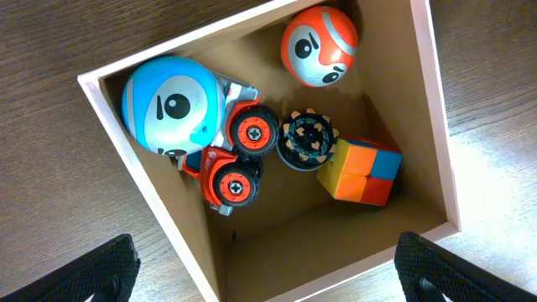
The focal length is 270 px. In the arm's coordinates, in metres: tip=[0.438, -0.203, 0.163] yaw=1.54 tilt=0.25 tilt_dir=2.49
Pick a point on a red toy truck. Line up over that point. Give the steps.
Red toy truck: pixel (236, 159)
Going straight down, the gripper lands at: (245, 159)
Offset right in the image ≈ -0.007 m
Offset up in the image ≈ 0.000 m
Image right, in the arm's axes = (cos(yaw), sin(yaw)) = (cos(1.54), sin(1.54)) = (0.031, 1.000)
Image up, in the arm's axes = (-sin(yaw), cos(yaw)) = (-1.000, 0.031)
Move = offset right × image right + offset up × image up = -0.007 × (0.031, 1.000) + 0.000 × (-1.000, 0.031) = (0.000, -0.007) m
New position = tip + move = (0.438, -0.203) + (0.000, -0.007) = (0.438, -0.210) m
Distance to move = √(0.000² + (-0.007)²) = 0.007 m
Already lined up (within 0.02 m)? 0.007 < 0.02, so yes
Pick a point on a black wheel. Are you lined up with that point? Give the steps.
Black wheel: pixel (308, 139)
Going straight down, the gripper lands at: (245, 159)
Offset right in the image ≈ 0.055 m
Offset up in the image ≈ 0.009 m
Image right, in the arm's axes = (cos(yaw), sin(yaw)) = (cos(1.54), sin(1.54)) = (0.031, 1.000)
Image up, in the arm's axes = (-sin(yaw), cos(yaw)) = (-1.000, 0.031)
Move = offset right × image right + offset up × image up = 0.055 × (0.031, 1.000) + 0.009 × (-1.000, 0.031) = (-0.007, 0.055) m
New position = tip + move = (0.438, -0.203) + (-0.007, 0.055) = (0.431, -0.148) m
Distance to move = √((-0.007)² + 0.055²) = 0.055 m
Lined up (within 0.02 m)? 0.055 ≥ 0.02, so no
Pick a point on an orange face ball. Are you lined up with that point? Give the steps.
Orange face ball: pixel (319, 45)
Going straight down, the gripper lands at: (245, 159)
Offset right in the image ≈ 0.052 m
Offset up in the image ≈ 0.082 m
Image right, in the arm's axes = (cos(yaw), sin(yaw)) = (cos(1.54), sin(1.54)) = (0.031, 1.000)
Image up, in the arm's axes = (-sin(yaw), cos(yaw)) = (-1.000, 0.031)
Move = offset right × image right + offset up × image up = 0.052 × (0.031, 1.000) + 0.082 × (-1.000, 0.031) = (-0.080, 0.055) m
New position = tip + move = (0.438, -0.203) + (-0.080, 0.055) = (0.358, -0.148) m
Distance to move = √((-0.080)² + 0.055²) = 0.097 m
Lined up (within 0.02 m)? 0.097 ≥ 0.02, so no
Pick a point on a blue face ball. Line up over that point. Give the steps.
Blue face ball: pixel (172, 104)
Going straight down, the gripper lands at: (245, 159)
Offset right in the image ≈ -0.041 m
Offset up in the image ≈ 0.045 m
Image right, in the arm's axes = (cos(yaw), sin(yaw)) = (cos(1.54), sin(1.54)) = (0.031, 1.000)
Image up, in the arm's axes = (-sin(yaw), cos(yaw)) = (-1.000, 0.031)
Move = offset right × image right + offset up × image up = -0.041 × (0.031, 1.000) + 0.045 × (-1.000, 0.031) = (-0.046, -0.040) m
New position = tip + move = (0.438, -0.203) + (-0.046, -0.040) = (0.392, -0.243) m
Distance to move = √((-0.046)² + (-0.040)²) = 0.061 m
Already lined up (within 0.02 m)? 0.061 ≥ 0.02, so no
